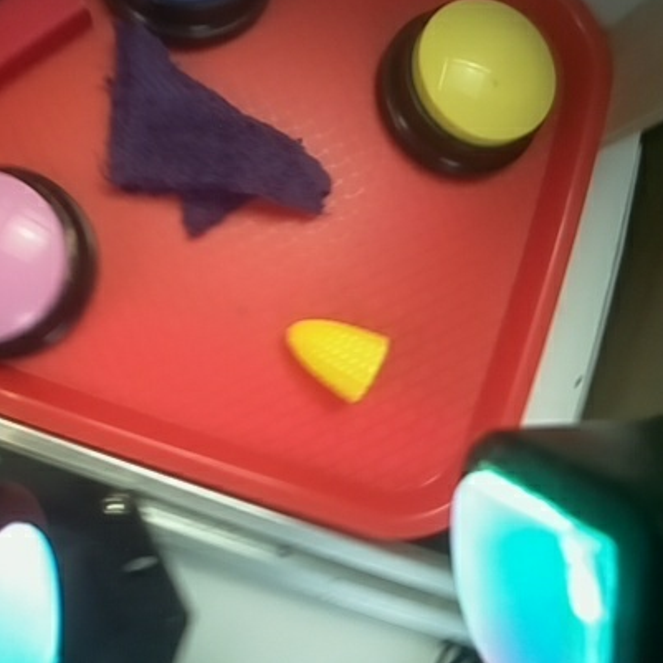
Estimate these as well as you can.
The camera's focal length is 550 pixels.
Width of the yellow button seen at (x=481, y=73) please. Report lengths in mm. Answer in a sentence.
For the yellow button seen at (x=481, y=73), the width is 69 millimeters.
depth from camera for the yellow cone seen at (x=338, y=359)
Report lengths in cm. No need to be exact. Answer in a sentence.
The estimated depth of the yellow cone seen at (x=338, y=359) from the camera is 23 centimeters.
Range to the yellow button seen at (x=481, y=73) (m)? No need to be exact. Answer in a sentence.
From where the picture was taken, the yellow button seen at (x=481, y=73) is about 0.24 meters away.
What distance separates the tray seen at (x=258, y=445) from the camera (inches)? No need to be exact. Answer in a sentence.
The range from the camera to the tray seen at (x=258, y=445) is 10 inches.
